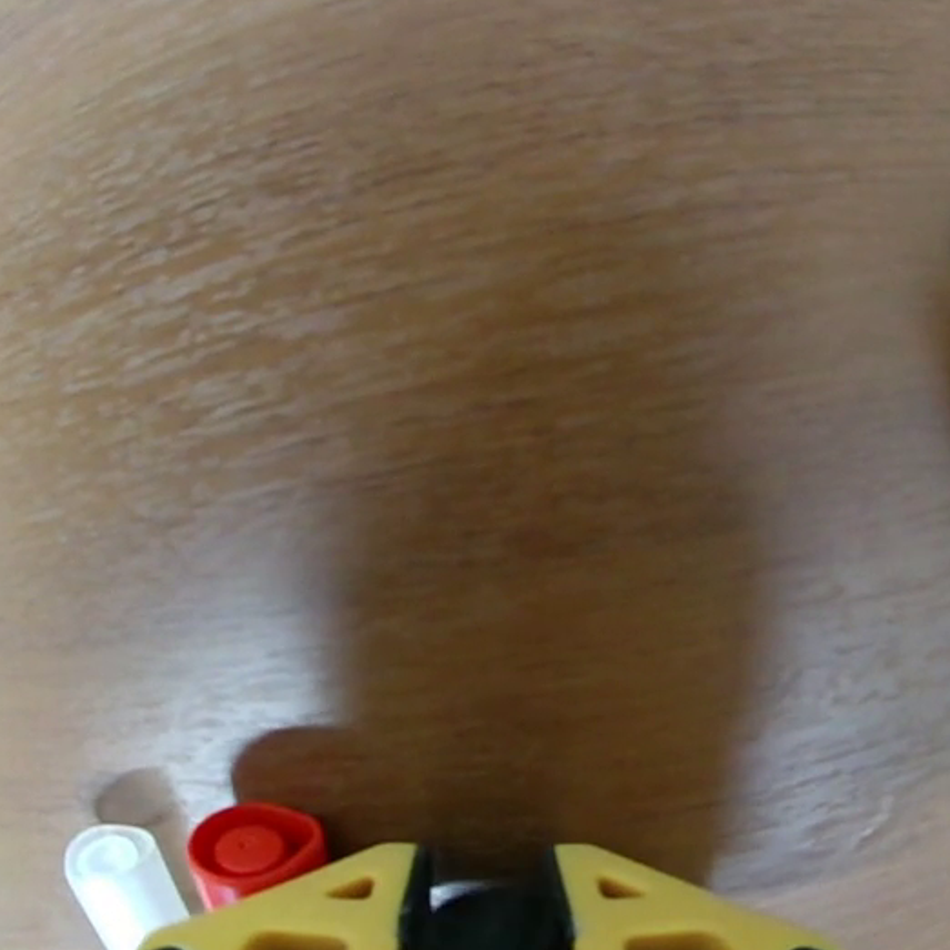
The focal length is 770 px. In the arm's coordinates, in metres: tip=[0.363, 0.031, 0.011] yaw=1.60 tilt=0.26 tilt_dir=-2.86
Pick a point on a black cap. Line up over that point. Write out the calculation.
Black cap: at (490, 939)
Where the gripper would land: (522, 860)
Error right in the image ≈ -0.003 m
Error up in the image ≈ -0.002 m
Image right, in the arm's axes = (cos(yaw), sin(yaw)) = (cos(1.60), sin(1.60)) = (-0.029, 1.000)
Image up, in the arm's axes = (-sin(yaw), cos(yaw)) = (-1.000, -0.029)
Move = error right × image right + error up × image up = -0.003 × (-0.029, 1.000) + (-0.002) × (-1.000, -0.029) = (0.002, -0.003) m
Goal = tip + move = (0.363, 0.031) + (0.002, -0.003) = (0.365, 0.028) m
Length of the move = √(0.002² + (-0.003)²) = 0.004 m
Already lined up (within 0.02 m)? 0.004 < 0.02, so yes
